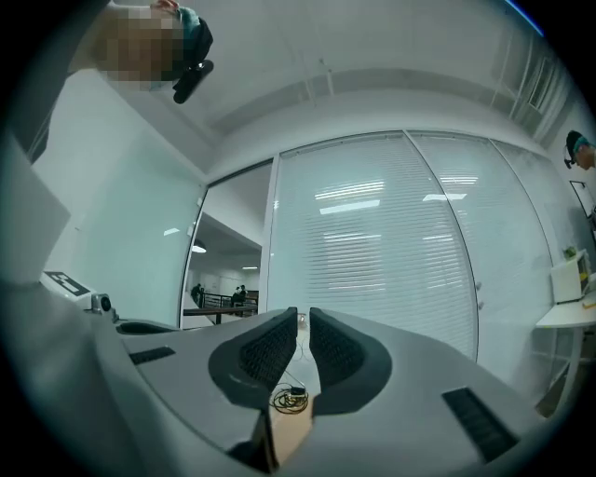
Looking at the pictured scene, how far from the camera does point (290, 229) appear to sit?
2.673ft

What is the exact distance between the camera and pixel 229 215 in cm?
175.0

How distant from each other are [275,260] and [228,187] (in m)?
1.49

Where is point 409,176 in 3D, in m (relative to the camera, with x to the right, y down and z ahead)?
(0.656, -0.365, 0.669)

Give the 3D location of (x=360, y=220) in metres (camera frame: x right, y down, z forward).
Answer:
(0.323, -0.092, 0.692)

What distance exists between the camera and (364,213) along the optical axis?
0.69 meters

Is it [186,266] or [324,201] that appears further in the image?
[186,266]

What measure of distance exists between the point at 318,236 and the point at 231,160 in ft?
4.29

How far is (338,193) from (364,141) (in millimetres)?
541

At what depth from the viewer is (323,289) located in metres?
0.64

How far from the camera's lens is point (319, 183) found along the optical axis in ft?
2.85

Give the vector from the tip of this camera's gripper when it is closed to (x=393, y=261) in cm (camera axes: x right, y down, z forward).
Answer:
(44.0, 5.4, 46.1)

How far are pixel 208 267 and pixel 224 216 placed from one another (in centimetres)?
215.6

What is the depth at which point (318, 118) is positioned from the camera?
1.13 meters

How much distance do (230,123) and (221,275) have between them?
3148 millimetres

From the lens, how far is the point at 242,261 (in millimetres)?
3059

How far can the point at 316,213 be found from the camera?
31.31 inches

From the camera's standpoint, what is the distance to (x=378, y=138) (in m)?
0.85

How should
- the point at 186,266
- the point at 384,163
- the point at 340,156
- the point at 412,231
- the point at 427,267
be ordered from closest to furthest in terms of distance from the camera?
the point at 427,267
the point at 412,231
the point at 384,163
the point at 340,156
the point at 186,266

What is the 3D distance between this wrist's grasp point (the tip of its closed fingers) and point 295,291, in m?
0.61

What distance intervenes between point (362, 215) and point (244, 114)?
2.03 meters

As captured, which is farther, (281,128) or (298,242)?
(281,128)

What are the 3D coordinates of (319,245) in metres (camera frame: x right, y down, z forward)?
(0.110, 0.039, 0.722)

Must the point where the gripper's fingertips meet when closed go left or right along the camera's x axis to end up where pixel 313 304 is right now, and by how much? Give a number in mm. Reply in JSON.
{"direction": "right", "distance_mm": 77}

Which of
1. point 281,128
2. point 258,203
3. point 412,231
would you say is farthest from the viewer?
point 258,203

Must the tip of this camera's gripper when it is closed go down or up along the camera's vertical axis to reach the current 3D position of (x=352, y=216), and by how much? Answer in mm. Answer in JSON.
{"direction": "up", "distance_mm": 166}

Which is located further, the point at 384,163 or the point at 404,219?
the point at 384,163
